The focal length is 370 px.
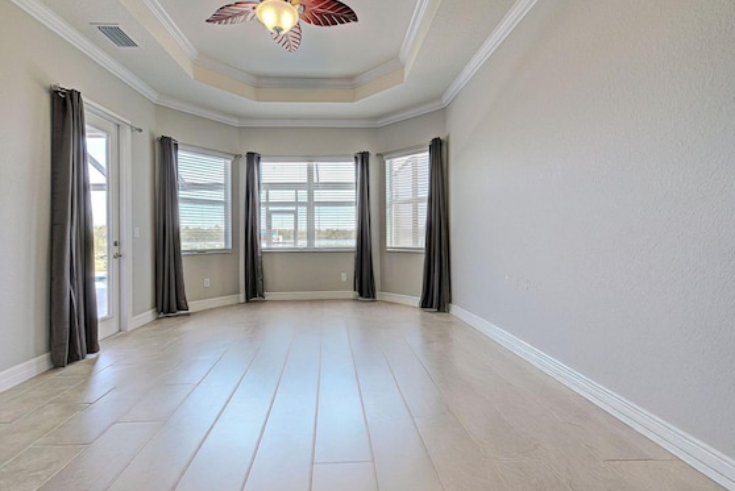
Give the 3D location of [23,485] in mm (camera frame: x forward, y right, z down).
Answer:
(1403, -1392, 969)

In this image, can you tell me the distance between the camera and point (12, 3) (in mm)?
2542

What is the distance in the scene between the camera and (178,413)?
203cm

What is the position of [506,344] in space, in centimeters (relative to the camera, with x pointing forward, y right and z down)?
(341, 124, 89)

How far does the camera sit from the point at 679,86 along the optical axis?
1793 mm

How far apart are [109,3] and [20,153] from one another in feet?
4.37

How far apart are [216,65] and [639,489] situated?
518 cm

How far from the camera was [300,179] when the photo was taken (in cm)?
602

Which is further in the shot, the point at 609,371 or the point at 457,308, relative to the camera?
the point at 457,308

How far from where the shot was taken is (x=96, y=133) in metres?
3.64

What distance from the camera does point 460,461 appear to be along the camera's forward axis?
1.64 metres

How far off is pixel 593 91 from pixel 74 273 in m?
3.97

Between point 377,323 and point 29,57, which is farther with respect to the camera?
point 377,323

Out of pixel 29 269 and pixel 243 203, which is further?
pixel 243 203

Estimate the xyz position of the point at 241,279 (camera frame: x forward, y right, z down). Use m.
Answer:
(5.84, -2.02, 0.55)

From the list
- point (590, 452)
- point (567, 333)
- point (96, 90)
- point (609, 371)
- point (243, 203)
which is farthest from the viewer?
point (243, 203)

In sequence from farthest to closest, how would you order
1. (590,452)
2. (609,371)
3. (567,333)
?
(567,333)
(609,371)
(590,452)

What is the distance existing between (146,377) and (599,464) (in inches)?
109

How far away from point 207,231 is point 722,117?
17.7ft

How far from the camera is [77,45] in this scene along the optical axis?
3.19m

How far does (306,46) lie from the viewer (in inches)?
165

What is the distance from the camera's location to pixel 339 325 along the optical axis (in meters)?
4.21

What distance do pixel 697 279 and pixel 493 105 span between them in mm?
2508
